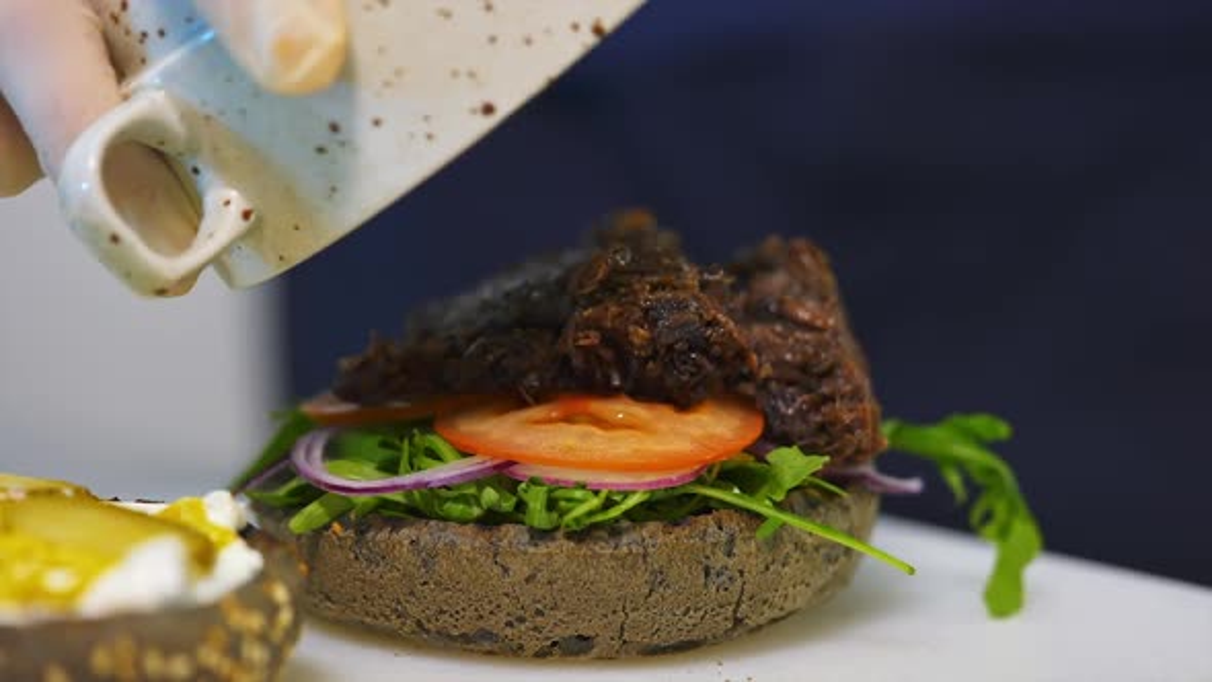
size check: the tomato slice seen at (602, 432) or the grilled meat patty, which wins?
The grilled meat patty

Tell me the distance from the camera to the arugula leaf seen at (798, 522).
0.383 meters

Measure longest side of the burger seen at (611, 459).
0.149 meters

